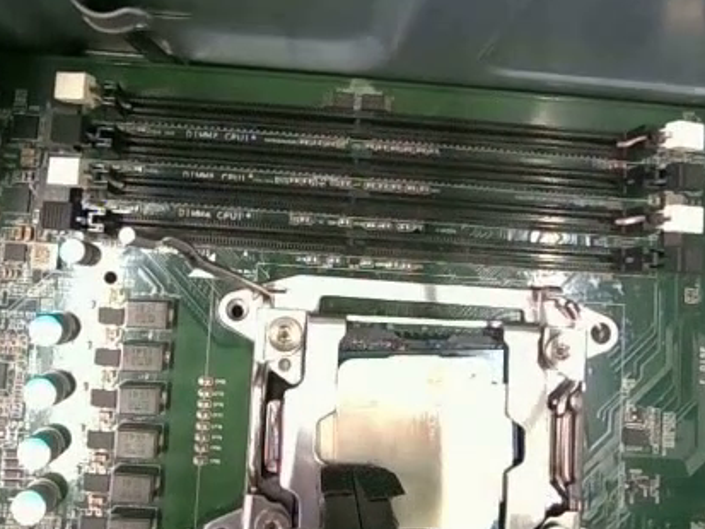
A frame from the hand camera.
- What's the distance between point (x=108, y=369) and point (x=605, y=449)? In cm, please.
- That's roughly 12.8 centimeters.
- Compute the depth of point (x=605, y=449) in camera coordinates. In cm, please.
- Maybe 18.0 centimeters.
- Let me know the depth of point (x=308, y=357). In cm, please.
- It's about 16.6 centimeters away.
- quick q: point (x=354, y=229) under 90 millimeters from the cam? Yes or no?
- no
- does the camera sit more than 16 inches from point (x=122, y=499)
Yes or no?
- no
